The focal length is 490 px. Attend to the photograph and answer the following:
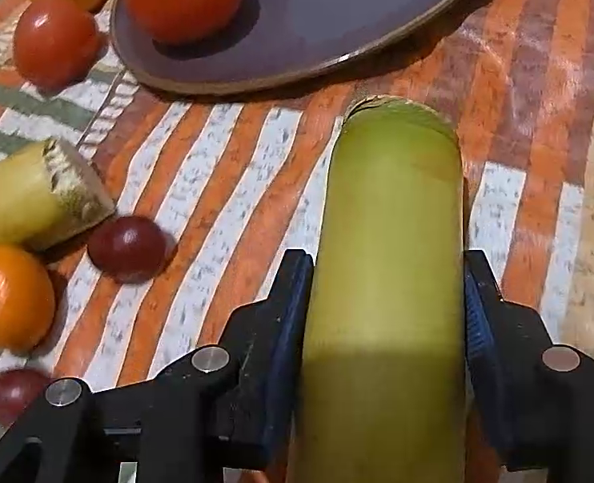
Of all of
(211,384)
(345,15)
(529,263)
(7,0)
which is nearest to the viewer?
(211,384)

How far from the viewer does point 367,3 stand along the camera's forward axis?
0.17 m

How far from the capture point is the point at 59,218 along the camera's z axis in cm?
15.0

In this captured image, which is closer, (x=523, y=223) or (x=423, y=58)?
(x=523, y=223)

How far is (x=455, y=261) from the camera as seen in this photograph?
0.10 meters

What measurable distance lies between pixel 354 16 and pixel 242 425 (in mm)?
151

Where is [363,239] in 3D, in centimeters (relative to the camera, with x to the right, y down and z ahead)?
(1.4, 0.0, 10.2)

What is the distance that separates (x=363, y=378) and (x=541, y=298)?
53 millimetres

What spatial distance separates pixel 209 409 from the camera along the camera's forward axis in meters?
0.08

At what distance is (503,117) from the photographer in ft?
0.45

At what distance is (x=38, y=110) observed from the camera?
0.21 m

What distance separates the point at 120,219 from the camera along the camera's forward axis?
147 mm

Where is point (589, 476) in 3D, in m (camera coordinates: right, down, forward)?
(0.036, 0.033, 0.052)

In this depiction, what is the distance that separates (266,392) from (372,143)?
0.06m

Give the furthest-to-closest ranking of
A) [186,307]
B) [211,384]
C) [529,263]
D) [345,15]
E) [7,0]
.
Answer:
[7,0]
[345,15]
[186,307]
[529,263]
[211,384]

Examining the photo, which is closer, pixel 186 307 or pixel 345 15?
pixel 186 307

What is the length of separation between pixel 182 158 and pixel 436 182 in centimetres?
9.2

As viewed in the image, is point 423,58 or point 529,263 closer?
point 529,263

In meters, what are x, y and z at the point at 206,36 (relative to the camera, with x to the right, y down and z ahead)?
(-0.039, -0.081, 0.187)

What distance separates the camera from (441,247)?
0.10 metres

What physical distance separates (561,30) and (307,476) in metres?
0.15

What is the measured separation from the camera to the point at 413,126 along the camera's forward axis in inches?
4.44
